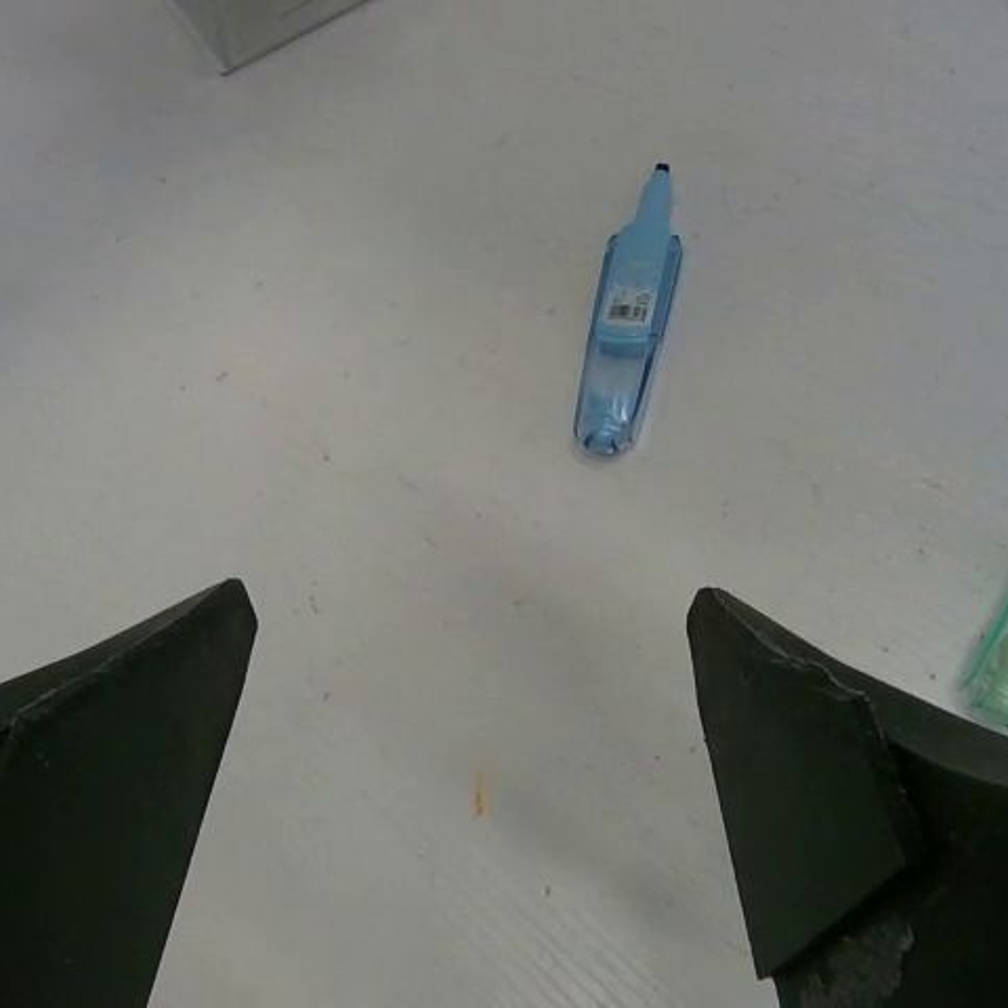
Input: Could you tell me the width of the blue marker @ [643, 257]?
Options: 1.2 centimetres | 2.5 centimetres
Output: 2.5 centimetres
